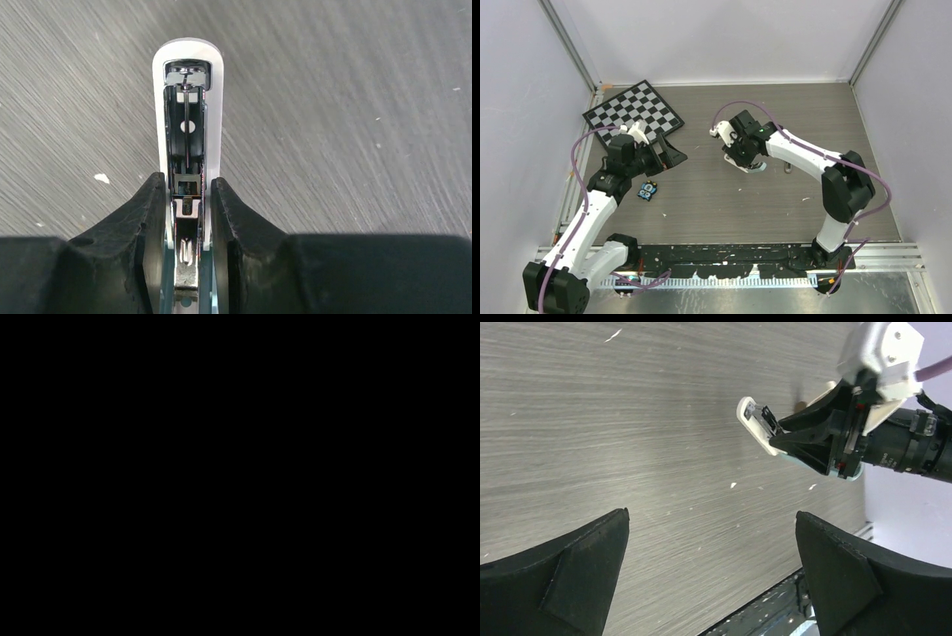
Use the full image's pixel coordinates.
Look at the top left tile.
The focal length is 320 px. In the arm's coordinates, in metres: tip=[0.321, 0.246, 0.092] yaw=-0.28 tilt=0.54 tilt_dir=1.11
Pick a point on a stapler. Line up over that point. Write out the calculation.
Stapler: at (187, 120)
Going straight down, the gripper lands at: (188, 181)
Error right in the image ≈ -0.001 m
Error up in the image ≈ 0.032 m
Image right, in the arm's axes = (cos(yaw), sin(yaw)) = (cos(-0.28), sin(-0.28)) = (0.961, -0.276)
Image up, in the arm's axes = (-sin(yaw), cos(yaw)) = (0.276, 0.961)
Move = error right × image right + error up × image up = -0.001 × (0.961, -0.276) + 0.032 × (0.276, 0.961) = (0.008, 0.031) m
Goal = tip + move = (0.321, 0.246) + (0.008, 0.031) = (0.329, 0.277) m
Distance to move = √(0.008² + 0.031²) = 0.032 m
Lined up already (within 0.02 m)? 0.032 ≥ 0.02, so no
